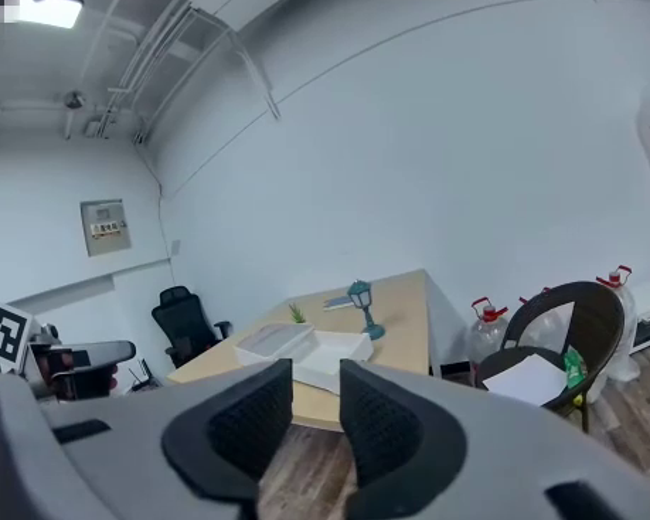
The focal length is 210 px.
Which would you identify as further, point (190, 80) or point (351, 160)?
point (190, 80)

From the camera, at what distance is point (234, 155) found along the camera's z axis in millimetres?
1571

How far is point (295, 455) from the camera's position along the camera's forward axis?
1.05 meters

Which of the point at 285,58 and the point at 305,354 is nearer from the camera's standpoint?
the point at 305,354

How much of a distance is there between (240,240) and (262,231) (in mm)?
268

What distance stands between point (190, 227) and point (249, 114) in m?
1.29

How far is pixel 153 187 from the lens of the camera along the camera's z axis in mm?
2090

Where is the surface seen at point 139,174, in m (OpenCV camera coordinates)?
(-2.217, -1.022, 1.944)

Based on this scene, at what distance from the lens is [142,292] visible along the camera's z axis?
5.893 ft

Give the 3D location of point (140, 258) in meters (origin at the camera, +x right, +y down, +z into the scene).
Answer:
(-1.978, -0.009, 1.851)

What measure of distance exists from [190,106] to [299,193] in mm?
1675

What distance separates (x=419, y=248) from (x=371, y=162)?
571mm

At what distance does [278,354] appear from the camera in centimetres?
56.2

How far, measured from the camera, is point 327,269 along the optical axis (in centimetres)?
143.4

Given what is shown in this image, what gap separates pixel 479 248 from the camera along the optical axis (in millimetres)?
1030

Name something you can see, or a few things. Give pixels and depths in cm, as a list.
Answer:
- box (309, 350): 64.6 cm

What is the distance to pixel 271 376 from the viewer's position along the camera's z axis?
0.287 feet
